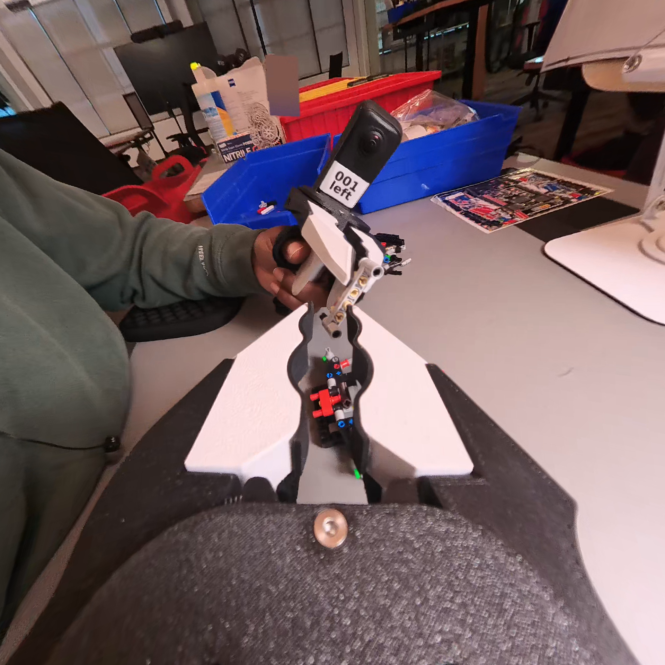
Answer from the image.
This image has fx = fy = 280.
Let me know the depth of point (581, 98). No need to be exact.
175 centimeters
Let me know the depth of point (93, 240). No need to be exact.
33 centimeters
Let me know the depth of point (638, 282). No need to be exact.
27 centimeters
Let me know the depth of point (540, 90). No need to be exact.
286 centimeters
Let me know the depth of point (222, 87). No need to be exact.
99 centimeters
